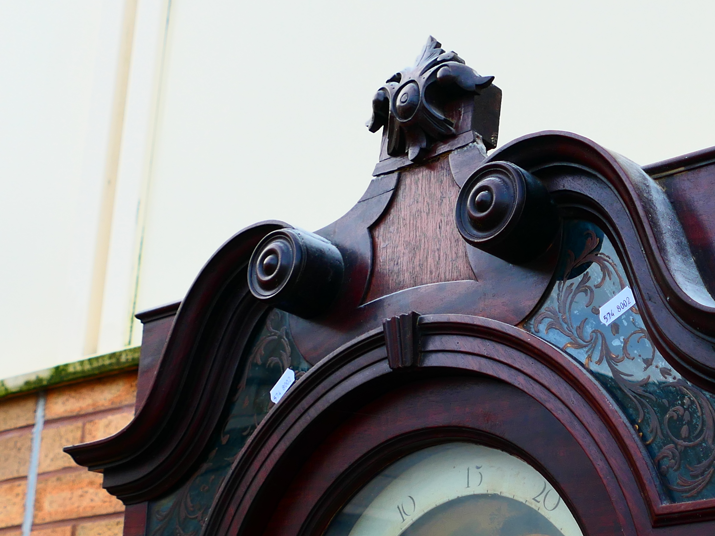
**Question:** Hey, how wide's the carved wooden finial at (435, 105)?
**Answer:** approx. 0.10 m

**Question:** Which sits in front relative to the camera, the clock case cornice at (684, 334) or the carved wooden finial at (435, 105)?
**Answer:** the clock case cornice

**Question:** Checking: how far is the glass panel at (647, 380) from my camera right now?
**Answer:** approx. 1.38 m

